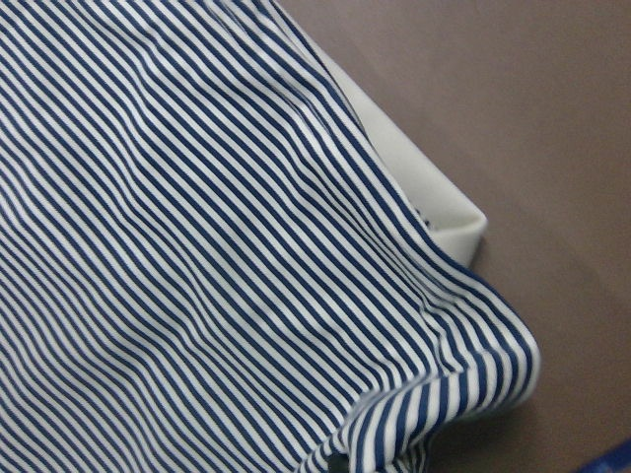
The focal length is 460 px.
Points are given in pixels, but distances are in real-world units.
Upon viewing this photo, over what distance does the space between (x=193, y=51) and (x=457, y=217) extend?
152 millimetres

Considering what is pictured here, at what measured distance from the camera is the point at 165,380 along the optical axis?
242 mm

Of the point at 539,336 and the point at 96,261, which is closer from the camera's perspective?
the point at 539,336

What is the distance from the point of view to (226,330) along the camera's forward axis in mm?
231

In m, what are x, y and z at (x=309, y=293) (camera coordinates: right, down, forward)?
(-0.004, 0.028, 0.222)

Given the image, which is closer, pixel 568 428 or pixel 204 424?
pixel 568 428

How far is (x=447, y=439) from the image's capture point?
0.22 metres

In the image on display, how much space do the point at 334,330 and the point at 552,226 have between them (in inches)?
4.47

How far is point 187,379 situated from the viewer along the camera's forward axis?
239 millimetres

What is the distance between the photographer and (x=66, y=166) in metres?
0.24

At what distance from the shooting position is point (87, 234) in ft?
0.79

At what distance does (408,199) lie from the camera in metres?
0.22

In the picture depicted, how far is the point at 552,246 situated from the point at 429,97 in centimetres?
9.2

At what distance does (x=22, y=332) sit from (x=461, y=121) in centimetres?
26.2

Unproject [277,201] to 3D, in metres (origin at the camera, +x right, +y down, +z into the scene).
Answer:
(-0.019, -0.017, 0.225)

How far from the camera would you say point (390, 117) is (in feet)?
0.73

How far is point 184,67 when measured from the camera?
0.23 m

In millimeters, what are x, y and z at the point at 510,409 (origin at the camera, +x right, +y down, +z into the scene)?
(90, 81, 212)

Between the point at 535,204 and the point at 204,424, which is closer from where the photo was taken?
the point at 535,204

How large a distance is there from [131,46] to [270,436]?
0.21m

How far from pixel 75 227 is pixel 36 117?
0.07m
